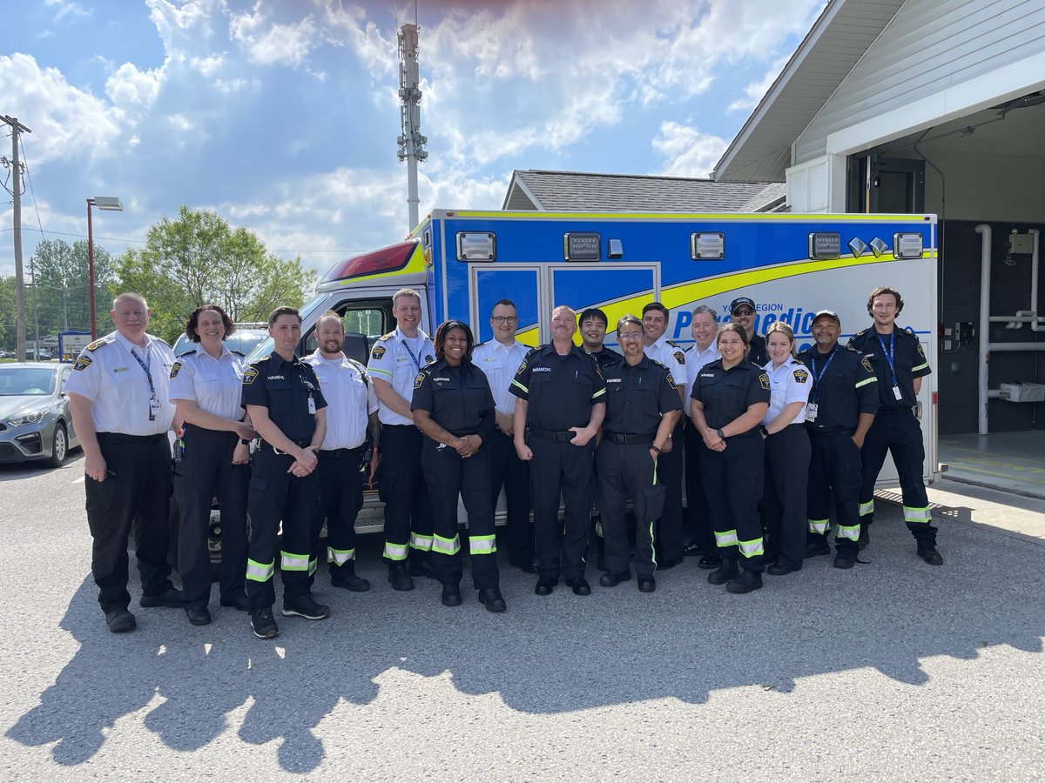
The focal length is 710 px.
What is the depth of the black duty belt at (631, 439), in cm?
443.4
